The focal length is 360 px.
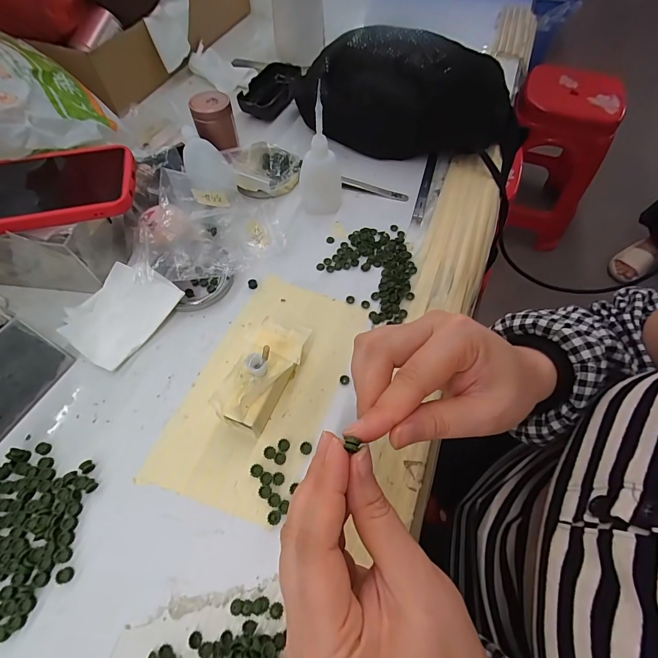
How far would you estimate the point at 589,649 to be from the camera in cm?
15.4

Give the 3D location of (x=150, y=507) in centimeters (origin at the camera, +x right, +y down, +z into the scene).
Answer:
(-12.4, 12.4, 25.3)

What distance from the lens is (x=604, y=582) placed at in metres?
0.168

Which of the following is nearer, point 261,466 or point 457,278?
point 261,466

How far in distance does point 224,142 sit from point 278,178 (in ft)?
0.289

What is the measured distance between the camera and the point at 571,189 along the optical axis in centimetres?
119.4

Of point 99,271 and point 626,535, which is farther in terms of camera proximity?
point 99,271

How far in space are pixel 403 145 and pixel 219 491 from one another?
414 millimetres

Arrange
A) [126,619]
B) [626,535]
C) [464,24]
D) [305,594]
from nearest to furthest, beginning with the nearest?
[305,594]
[626,535]
[126,619]
[464,24]

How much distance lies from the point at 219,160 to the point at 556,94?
1243mm

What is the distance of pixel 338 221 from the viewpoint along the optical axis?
0.386 meters

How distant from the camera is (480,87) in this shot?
383 mm

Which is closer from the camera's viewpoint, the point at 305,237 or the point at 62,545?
the point at 62,545

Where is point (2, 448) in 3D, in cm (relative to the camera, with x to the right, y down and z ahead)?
(-24.3, 8.8, 27.1)

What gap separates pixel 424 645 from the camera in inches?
5.57

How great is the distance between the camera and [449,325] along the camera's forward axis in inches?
7.53

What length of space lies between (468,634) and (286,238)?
1.053 feet

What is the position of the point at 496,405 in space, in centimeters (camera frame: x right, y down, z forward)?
(8.9, 4.0, 18.9)

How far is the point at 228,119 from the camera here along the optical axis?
395mm

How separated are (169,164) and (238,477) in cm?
32.6

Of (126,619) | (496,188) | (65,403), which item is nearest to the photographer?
(126,619)

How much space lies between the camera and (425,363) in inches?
7.09

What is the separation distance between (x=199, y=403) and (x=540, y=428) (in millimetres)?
258
